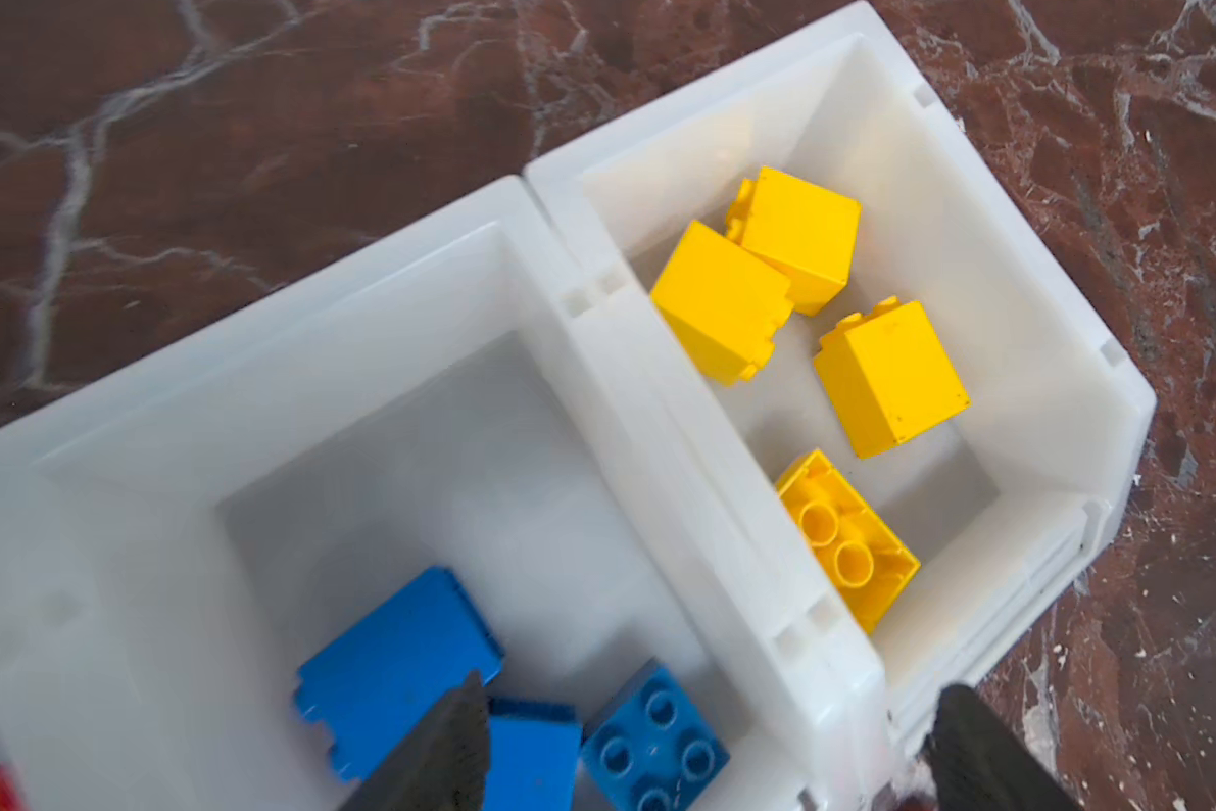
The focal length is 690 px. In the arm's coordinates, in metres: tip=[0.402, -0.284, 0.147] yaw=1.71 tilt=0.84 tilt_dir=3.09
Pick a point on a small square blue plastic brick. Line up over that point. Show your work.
Small square blue plastic brick: pixel (655, 755)
Where the gripper would land: (616, 662)
Gap right in the image: about 0.010 m
Gap up in the image: about -0.022 m
Image right, in the arm's axes = (cos(yaw), sin(yaw)) = (cos(1.71), sin(1.71)) = (-0.139, 0.990)
Image up, in the arm's axes = (-sin(yaw), cos(yaw)) = (-0.990, -0.139)
Move = gap right * image right + gap up * image up = 0.010 * (-0.139, 0.990) + (-0.022) * (-0.990, -0.139) = (0.020, 0.013) m
Goal = tip + move = (0.402, -0.284) + (0.020, 0.013) = (0.422, -0.271) m
Distance to move = sqrt(0.020^2 + 0.013^2) = 0.024 m
Lined up before the move (within 0.02 m)? 0.024 >= 0.02, so no
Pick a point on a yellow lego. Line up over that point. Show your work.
Yellow lego: pixel (887, 372)
Where the gripper would land: (616, 662)
Gap right in the image: about 0.083 m
Gap up in the image: about 0.082 m
Image right, in the arm's axes = (cos(yaw), sin(yaw)) = (cos(1.71), sin(1.71)) = (-0.139, 0.990)
Image up, in the arm's axes = (-sin(yaw), cos(yaw)) = (-0.990, -0.139)
Move = gap right * image right + gap up * image up = 0.083 * (-0.139, 0.990) + 0.082 * (-0.990, -0.139) = (-0.093, 0.071) m
Goal = tip + move = (0.402, -0.284) + (-0.093, 0.071) = (0.309, -0.213) m
Distance to move = sqrt((-0.093)^2 + 0.071^2) = 0.117 m
Lined up before the move (within 0.02 m)? 0.117 >= 0.02, so no
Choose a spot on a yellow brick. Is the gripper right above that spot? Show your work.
Yellow brick: pixel (791, 223)
Where the gripper would land: (616, 662)
Gap right in the image: about 0.052 m
Gap up in the image: about 0.130 m
Image right, in the arm's axes = (cos(yaw), sin(yaw)) = (cos(1.71), sin(1.71)) = (-0.139, 0.990)
Image up, in the arm's axes = (-sin(yaw), cos(yaw)) = (-0.990, -0.139)
Move = gap right * image right + gap up * image up = 0.052 * (-0.139, 0.990) + 0.130 * (-0.990, -0.139) = (-0.136, 0.033) m
Goal = tip + move = (0.402, -0.284) + (-0.136, 0.033) = (0.266, -0.251) m
Distance to move = sqrt((-0.136)^2 + 0.033^2) = 0.140 m
Lined up (within 0.02 m)? 0.140 >= 0.02, so no
